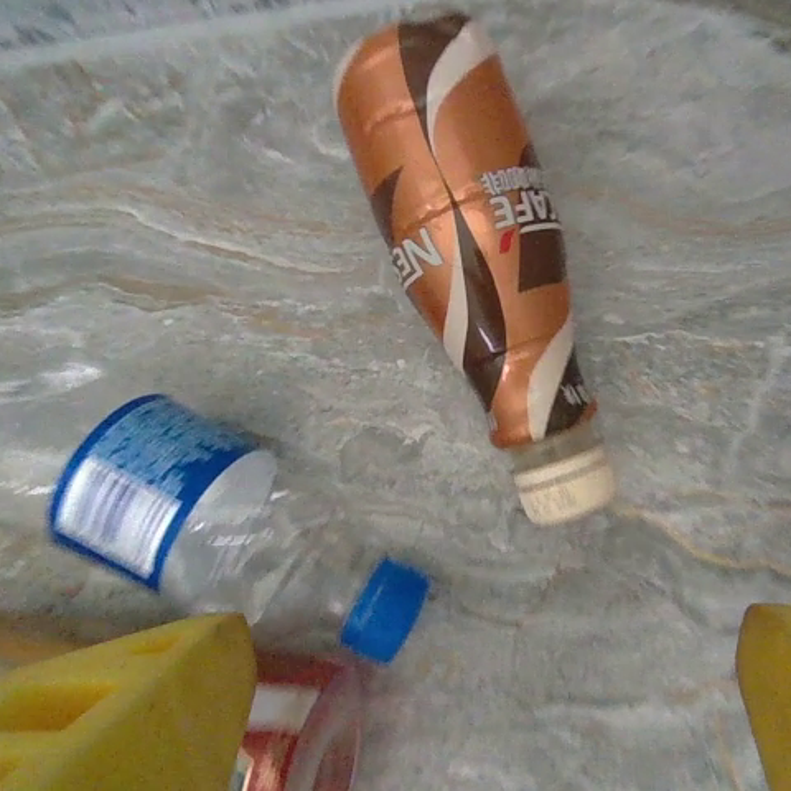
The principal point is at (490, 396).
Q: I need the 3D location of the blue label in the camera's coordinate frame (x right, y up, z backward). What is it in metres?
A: (-0.094, -0.029, -0.188)
